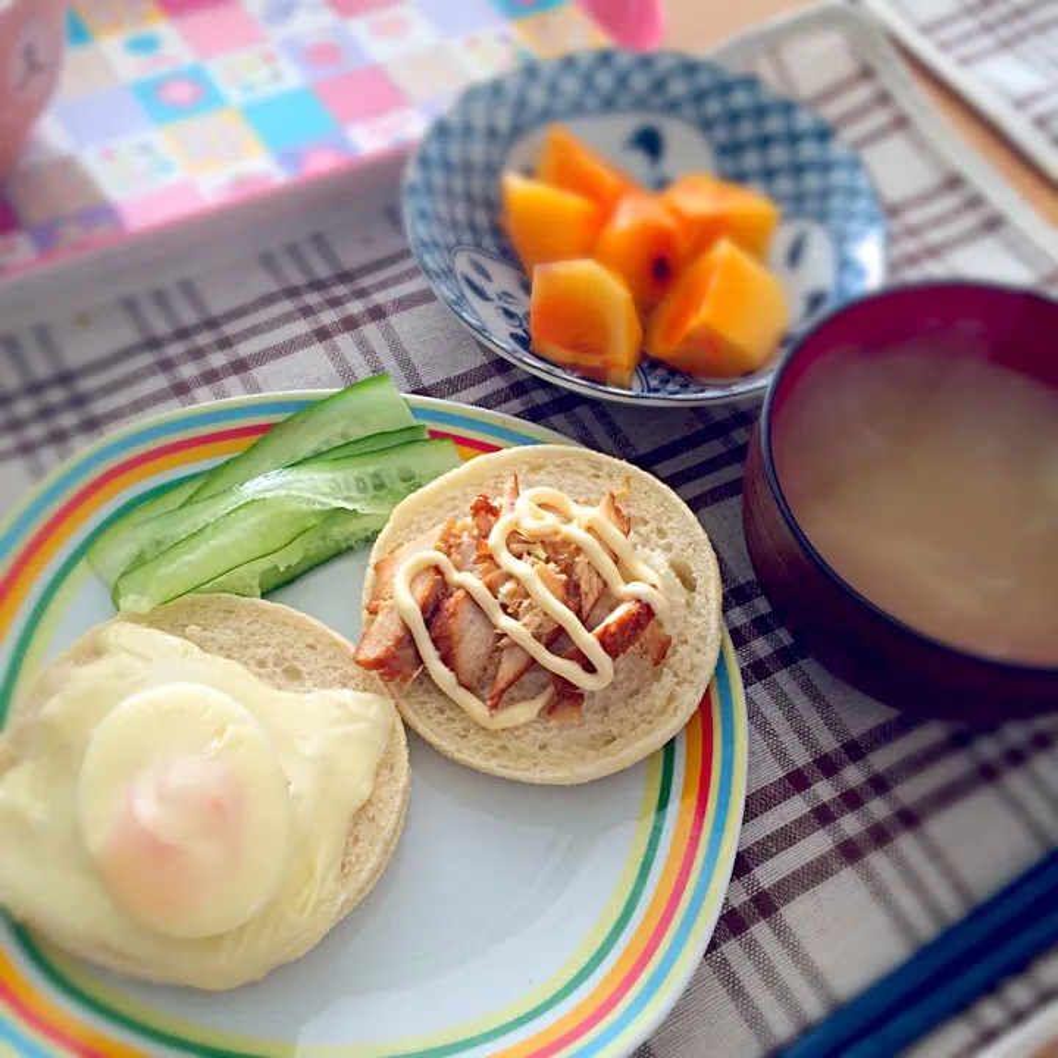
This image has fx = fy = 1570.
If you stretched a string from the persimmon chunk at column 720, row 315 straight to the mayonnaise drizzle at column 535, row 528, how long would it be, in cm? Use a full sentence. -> distance from the persimmon chunk at column 720, row 315 to the mayonnaise drizzle at column 535, row 528 is roughly 8.6 centimetres
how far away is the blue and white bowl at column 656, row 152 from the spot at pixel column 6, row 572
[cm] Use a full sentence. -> In the real scene, the spot at pixel column 6, row 572 and the blue and white bowl at column 656, row 152 are separated by 24.0 centimetres, point to point.
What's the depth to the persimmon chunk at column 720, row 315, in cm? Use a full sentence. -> The persimmon chunk at column 720, row 315 has a depth from the camera of 43.4 centimetres.
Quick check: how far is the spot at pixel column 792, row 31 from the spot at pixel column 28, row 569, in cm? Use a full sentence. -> Between the spot at pixel column 792, row 31 and the spot at pixel column 28, row 569, the distance is 31.4 centimetres.
